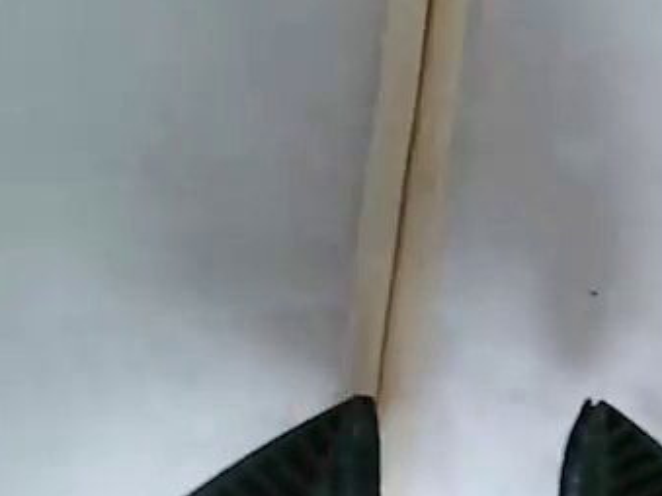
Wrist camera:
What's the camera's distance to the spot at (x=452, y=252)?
13.5cm
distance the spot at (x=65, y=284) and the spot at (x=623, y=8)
9.2cm
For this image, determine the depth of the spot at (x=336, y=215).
13.3cm
